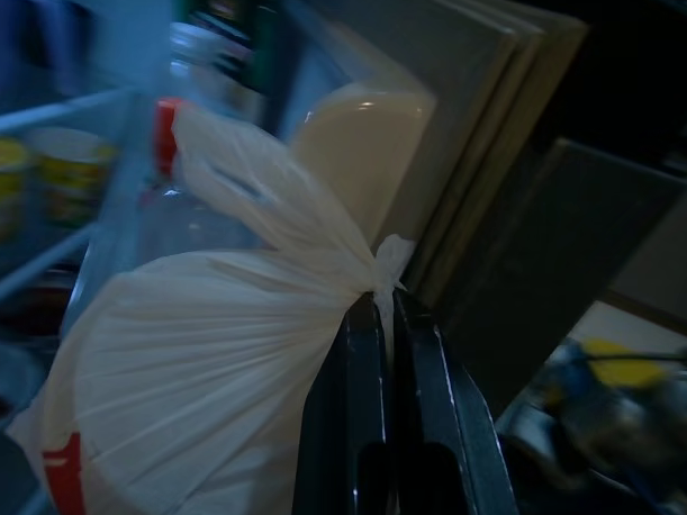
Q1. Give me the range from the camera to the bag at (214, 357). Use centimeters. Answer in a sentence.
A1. The camera is separated from the bag at (214, 357) by 11 centimeters.

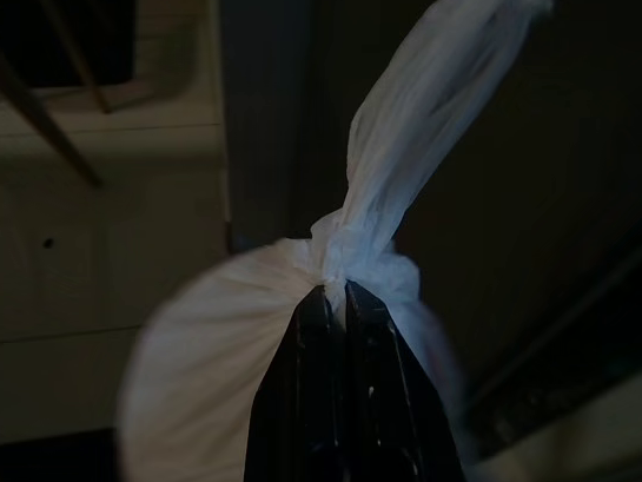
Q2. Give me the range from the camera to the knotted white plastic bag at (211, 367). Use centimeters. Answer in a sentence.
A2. The camera is separated from the knotted white plastic bag at (211, 367) by 13 centimeters.

